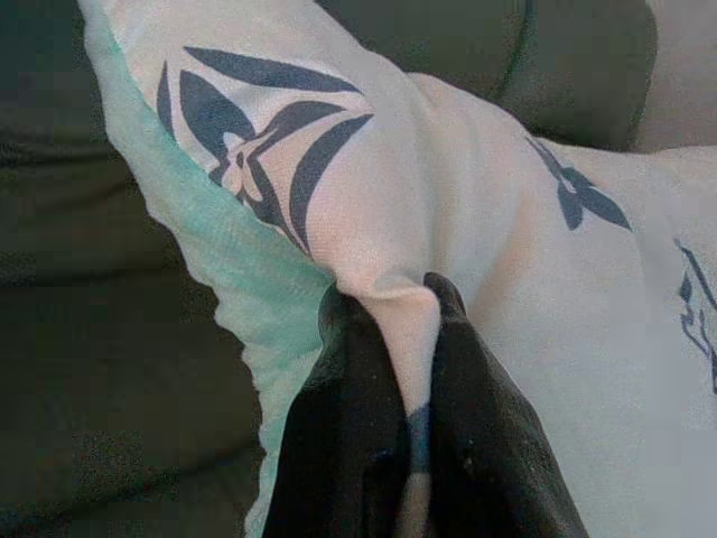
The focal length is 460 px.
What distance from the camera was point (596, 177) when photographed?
172mm

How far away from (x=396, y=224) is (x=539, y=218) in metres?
0.071

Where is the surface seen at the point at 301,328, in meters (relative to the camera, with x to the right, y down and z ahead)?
(-0.015, 0.016, 0.119)

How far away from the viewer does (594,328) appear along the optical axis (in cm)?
12.4

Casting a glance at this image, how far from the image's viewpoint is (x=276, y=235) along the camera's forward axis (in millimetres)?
104

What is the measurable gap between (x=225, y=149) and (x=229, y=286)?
0.036 m

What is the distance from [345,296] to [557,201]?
98 mm

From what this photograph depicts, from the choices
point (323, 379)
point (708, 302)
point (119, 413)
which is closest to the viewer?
point (323, 379)

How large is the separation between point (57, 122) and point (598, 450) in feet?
1.783

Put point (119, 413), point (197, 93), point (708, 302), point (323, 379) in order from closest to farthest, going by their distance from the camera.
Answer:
point (323, 379) → point (197, 93) → point (708, 302) → point (119, 413)

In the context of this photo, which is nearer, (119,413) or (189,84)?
(189,84)

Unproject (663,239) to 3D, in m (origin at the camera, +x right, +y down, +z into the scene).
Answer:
(0.119, -0.011, 0.175)

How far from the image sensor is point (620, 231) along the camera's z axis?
0.518ft

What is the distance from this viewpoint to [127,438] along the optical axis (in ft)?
1.363

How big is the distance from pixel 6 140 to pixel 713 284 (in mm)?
569

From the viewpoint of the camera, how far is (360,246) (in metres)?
0.077

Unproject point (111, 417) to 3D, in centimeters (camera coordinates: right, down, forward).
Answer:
(-23.2, 14.0, 42.2)

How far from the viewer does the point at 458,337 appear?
0.227 feet

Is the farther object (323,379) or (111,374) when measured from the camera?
(111,374)

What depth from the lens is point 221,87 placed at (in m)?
0.111

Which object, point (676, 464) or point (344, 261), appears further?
point (676, 464)

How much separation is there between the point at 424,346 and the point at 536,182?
0.097m

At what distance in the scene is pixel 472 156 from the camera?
0.433 feet
